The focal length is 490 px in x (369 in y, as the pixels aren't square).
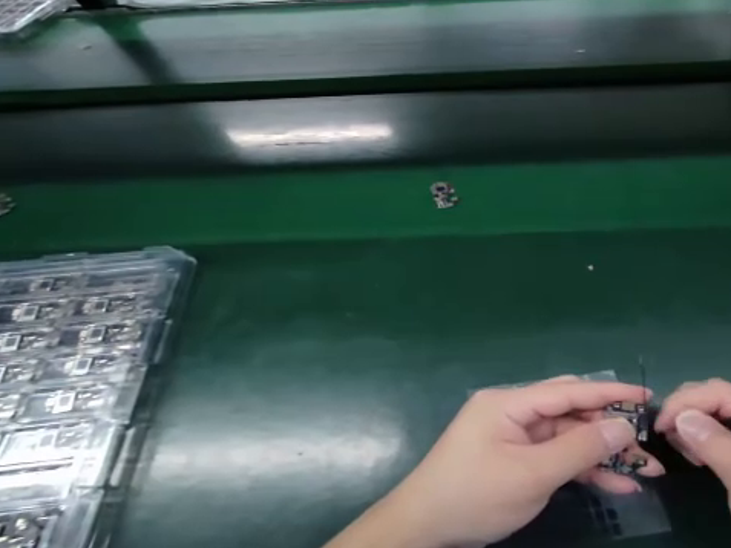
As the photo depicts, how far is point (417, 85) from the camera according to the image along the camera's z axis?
62.7 centimetres

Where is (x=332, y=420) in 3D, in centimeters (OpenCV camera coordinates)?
(-1.8, 13.2, 37.5)

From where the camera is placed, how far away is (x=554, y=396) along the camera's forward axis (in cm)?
24.5

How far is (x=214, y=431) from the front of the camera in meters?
0.401

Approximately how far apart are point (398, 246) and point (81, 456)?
27.6 cm

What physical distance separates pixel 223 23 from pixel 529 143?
0.614 meters

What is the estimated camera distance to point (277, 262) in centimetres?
47.8

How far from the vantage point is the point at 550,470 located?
0.221 m

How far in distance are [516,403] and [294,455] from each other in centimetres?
18.2

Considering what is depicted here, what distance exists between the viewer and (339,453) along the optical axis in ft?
1.179

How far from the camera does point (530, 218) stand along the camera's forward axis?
436 millimetres

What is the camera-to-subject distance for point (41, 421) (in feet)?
1.393

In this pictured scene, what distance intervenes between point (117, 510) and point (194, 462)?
4.8cm

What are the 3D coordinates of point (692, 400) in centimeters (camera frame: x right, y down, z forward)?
(16.2, 8.7, 22.5)

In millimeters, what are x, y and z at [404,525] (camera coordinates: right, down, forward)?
(21, 150, 246)

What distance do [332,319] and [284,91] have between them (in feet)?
1.484

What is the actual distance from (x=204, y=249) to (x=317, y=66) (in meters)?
0.392

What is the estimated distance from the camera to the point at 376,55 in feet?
2.173
